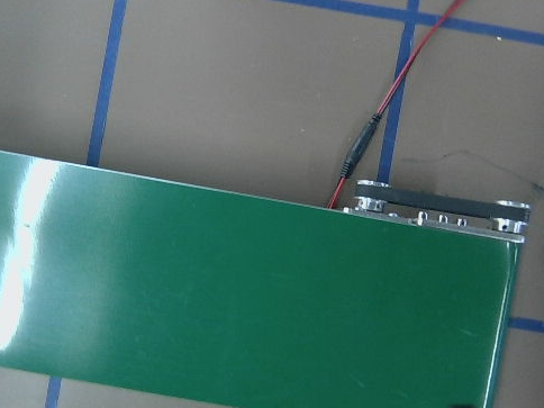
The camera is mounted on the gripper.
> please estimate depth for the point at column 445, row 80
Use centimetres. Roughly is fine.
45 centimetres
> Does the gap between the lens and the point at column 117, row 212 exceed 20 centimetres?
yes
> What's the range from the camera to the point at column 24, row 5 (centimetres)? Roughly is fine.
43 centimetres
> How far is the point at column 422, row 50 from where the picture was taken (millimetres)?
450 millimetres
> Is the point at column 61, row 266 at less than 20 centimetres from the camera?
no
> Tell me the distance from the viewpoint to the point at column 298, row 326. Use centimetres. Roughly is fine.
37 centimetres
